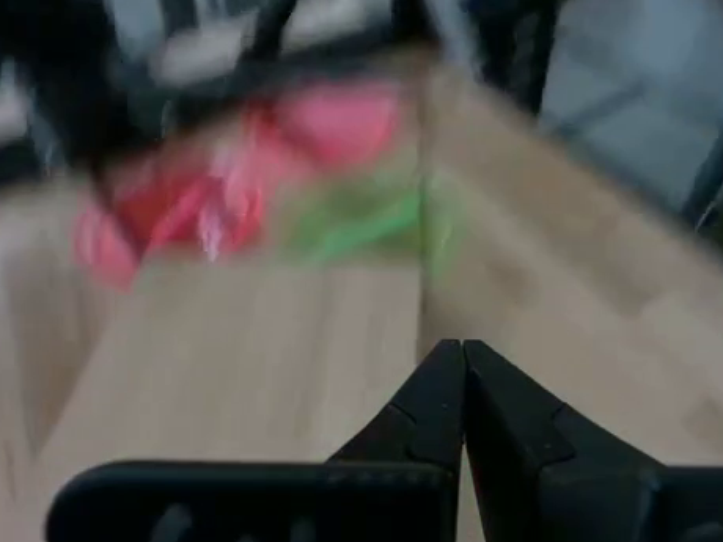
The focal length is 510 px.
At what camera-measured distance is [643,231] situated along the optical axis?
40.8cm

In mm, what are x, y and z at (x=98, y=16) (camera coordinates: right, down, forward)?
(-223, -218, 461)

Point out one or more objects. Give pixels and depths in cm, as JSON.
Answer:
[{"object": "plates", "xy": [338, 124], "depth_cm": 54.9}]

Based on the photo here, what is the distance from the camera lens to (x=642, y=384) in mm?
321

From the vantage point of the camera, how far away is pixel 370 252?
1.395ft

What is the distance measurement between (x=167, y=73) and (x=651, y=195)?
534 millimetres

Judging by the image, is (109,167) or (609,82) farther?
(609,82)

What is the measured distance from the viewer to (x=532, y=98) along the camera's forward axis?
76.7 cm

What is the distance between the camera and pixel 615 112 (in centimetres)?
191.0

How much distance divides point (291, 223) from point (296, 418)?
8.21 inches

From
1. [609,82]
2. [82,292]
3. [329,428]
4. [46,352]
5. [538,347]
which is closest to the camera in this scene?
[329,428]

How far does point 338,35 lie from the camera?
2.123ft

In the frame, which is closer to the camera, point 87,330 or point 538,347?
point 538,347

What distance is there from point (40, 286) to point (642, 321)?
471mm

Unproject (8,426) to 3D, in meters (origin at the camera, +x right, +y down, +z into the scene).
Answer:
(-0.228, 0.102, 0.357)

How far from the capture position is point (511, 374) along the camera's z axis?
8.3 centimetres

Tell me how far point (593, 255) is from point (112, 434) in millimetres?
357

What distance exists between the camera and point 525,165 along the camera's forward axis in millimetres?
480
